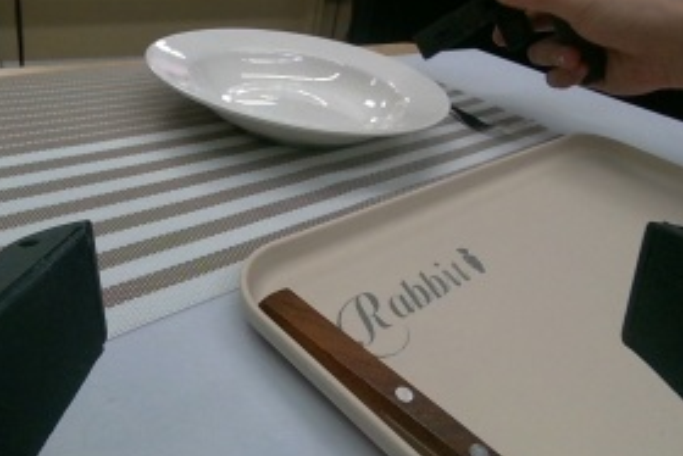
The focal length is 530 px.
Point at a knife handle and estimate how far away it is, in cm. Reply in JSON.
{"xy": [435, 432], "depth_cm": 15.8}
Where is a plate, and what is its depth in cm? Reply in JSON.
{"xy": [301, 89], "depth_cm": 43.0}
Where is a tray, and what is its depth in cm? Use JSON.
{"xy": [506, 347], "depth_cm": 21.4}
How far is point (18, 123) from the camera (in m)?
0.32
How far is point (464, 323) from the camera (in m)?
0.22
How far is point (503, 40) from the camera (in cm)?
44.2
